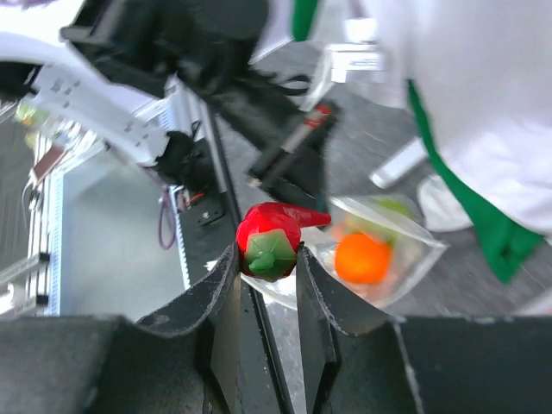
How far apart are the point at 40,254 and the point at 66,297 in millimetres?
148

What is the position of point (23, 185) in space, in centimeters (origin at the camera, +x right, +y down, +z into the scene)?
(-75.4, -6.9, 100.3)

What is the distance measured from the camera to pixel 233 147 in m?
0.705

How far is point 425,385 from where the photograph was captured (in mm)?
30

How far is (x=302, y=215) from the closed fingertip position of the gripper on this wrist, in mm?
38

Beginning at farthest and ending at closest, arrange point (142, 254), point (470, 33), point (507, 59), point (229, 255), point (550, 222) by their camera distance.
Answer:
point (142, 254) → point (550, 222) → point (507, 59) → point (470, 33) → point (229, 255)

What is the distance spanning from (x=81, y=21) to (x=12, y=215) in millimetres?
939

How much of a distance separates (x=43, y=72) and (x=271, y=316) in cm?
47.1

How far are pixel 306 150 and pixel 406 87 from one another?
0.410ft

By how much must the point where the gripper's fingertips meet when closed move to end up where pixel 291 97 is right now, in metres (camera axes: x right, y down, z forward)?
(0.018, -0.120, 0.155)

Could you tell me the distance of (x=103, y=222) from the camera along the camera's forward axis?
794 millimetres

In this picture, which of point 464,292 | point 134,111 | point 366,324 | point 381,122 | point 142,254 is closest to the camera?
point 366,324

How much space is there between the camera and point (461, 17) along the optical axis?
0.927ft

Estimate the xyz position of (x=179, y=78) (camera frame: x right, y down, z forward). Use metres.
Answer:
(-0.083, -0.114, 0.294)

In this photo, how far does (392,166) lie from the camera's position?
1.722 ft

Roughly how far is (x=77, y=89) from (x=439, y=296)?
0.573m

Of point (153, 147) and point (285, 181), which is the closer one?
point (285, 181)

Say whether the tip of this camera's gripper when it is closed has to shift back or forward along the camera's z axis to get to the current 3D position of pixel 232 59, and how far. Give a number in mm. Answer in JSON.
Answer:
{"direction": "forward", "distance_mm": 95}

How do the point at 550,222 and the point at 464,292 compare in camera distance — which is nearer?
the point at 550,222

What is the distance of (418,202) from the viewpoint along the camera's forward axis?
512mm

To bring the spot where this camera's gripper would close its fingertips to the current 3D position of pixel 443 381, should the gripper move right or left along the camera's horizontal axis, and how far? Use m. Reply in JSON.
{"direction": "right", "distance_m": 0.017}

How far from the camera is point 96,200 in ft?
2.735

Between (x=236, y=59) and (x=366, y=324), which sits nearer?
(x=366, y=324)

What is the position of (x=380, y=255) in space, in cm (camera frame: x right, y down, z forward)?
(13.0, 5.9, 41.3)

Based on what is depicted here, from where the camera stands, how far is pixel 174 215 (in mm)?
708

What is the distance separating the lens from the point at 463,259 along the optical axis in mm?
461

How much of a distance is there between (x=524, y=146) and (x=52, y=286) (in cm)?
95.9
